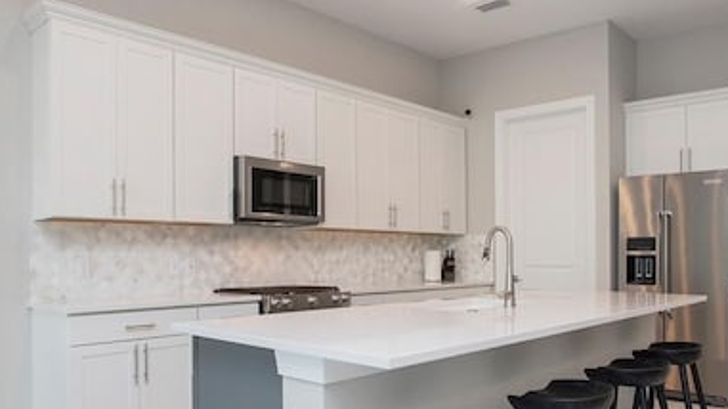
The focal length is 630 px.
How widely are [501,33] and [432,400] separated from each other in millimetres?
4093

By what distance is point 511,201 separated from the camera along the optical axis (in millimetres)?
5731

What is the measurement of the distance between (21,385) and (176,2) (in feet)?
8.16

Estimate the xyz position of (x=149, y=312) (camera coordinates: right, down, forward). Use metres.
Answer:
(-1.11, 0.57, 3.31)

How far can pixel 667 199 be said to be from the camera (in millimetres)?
4757

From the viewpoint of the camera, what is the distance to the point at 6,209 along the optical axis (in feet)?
11.0

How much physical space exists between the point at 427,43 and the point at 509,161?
1.31 m

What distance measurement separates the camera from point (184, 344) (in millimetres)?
3440

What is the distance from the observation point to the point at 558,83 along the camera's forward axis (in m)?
5.42

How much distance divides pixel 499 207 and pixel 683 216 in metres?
1.58

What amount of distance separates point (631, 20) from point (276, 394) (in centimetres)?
455

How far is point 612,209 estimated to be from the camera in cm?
514

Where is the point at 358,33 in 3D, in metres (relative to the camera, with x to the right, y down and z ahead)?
(-0.04, -1.44, 5.49)

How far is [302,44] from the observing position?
16.5 ft

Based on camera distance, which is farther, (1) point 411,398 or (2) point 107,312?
(2) point 107,312

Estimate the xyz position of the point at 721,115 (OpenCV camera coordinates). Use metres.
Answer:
(2.77, -0.68, 4.85)

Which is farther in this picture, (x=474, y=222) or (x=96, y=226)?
(x=474, y=222)

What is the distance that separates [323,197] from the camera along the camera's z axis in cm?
455

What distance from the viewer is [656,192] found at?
4.83m

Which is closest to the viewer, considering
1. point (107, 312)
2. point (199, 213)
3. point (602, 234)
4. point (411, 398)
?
point (411, 398)

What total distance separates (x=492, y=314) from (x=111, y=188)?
2.15 m

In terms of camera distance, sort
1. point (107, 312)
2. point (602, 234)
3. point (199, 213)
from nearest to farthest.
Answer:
1. point (107, 312)
2. point (199, 213)
3. point (602, 234)

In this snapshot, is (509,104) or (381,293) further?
(509,104)
